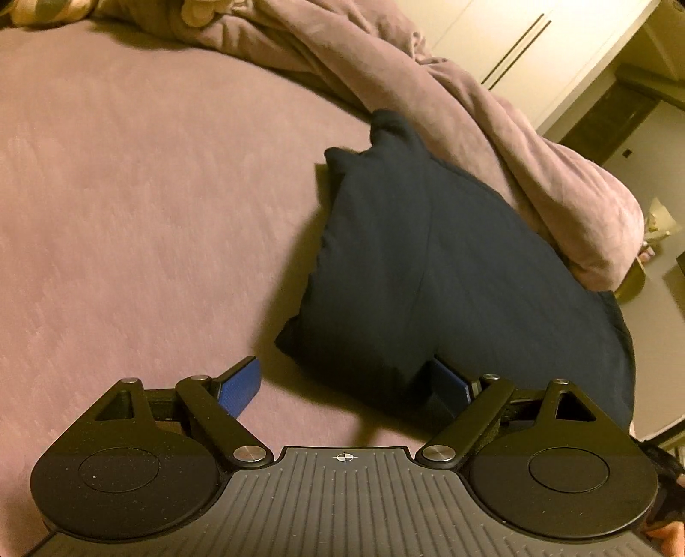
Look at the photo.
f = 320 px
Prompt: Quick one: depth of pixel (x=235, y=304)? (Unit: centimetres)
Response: 17.5 cm

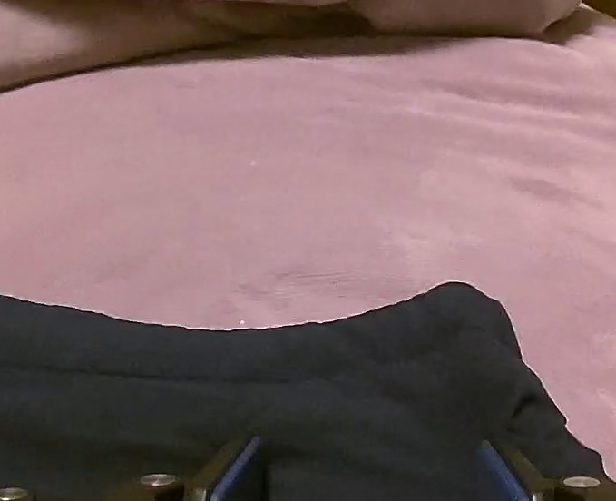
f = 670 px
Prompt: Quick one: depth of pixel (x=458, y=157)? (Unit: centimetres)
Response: 32.3 cm

